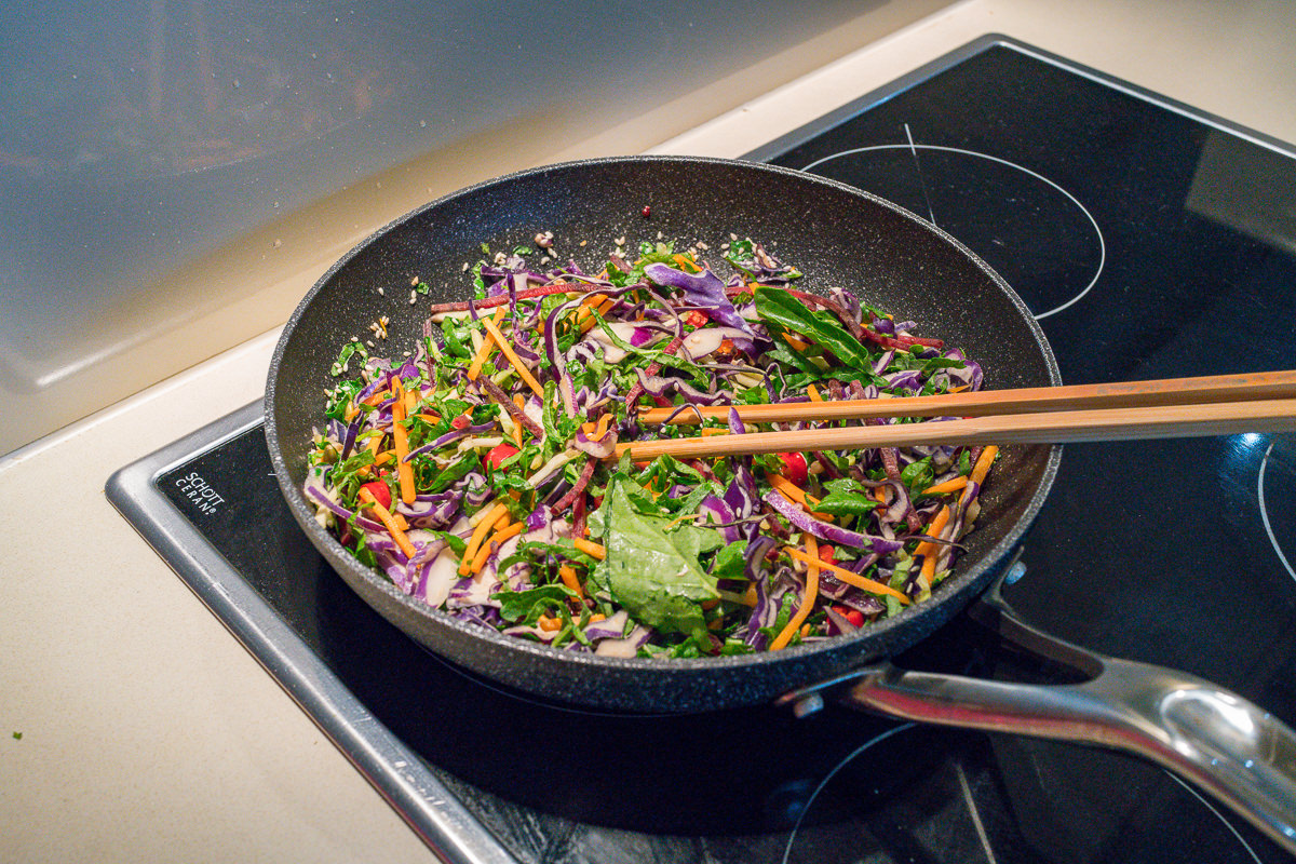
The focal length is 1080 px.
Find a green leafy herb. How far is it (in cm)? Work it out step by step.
Position in the image: (656, 569)
Edge pixels: (607, 495), (699, 634)
Apparent span = sqrt((699 - 607)**2 + (634 - 495)**2) = 167 px
Actual span ~ 5.5 cm
Distance = focal length * actual span / apparent span = 1080 * 5.5 / 167 = 35.6 cm
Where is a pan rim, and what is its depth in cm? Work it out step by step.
Position in the image: (660, 666)
Edge pixels: (271, 433), (1049, 485)
Apparent span = sqrt((1049 - 271)**2 + (485 - 433)**2) = 780 px
Actual span ~ 23.3 cm
Distance = focal length * actual span / apparent span = 1080 * 23.3 / 780 = 32.3 cm
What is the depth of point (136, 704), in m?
0.36
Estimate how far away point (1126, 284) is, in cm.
51.8
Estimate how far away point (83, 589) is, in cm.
39.5
